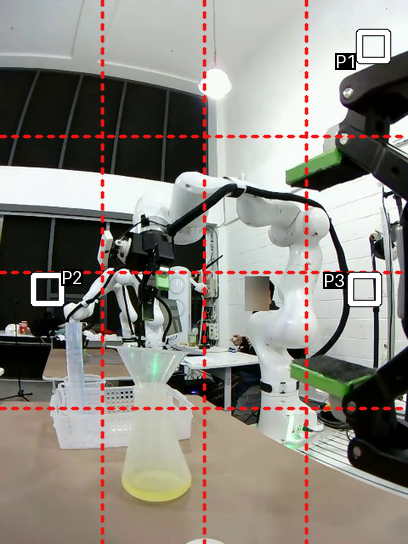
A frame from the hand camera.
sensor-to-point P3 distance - 2.75 meters.
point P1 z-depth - 2.24 meters.
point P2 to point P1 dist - 5.38 meters.
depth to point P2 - 4.30 meters.
